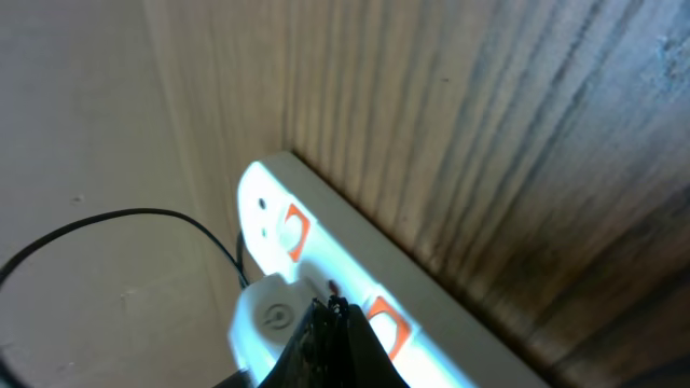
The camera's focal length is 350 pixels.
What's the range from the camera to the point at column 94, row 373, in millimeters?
576 mm
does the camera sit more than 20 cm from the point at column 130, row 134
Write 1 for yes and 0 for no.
1
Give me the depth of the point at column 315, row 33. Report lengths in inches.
5.0 in
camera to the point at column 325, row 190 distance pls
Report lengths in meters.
0.151 m
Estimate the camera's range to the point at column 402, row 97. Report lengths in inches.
4.1 in
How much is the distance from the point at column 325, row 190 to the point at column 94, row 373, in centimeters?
66.0 cm
